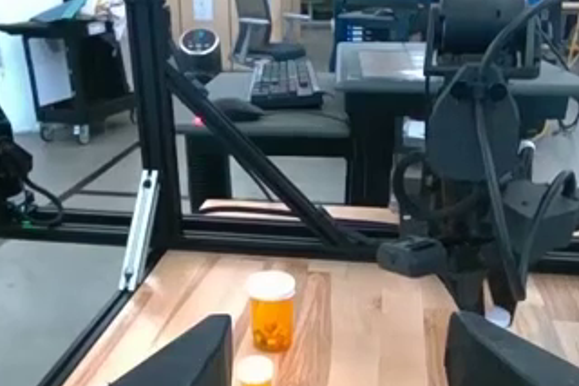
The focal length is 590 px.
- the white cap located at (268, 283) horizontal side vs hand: left
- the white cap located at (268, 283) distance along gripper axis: 40.3 cm
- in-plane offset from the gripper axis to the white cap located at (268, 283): 2.6 cm left, 17.6 cm down
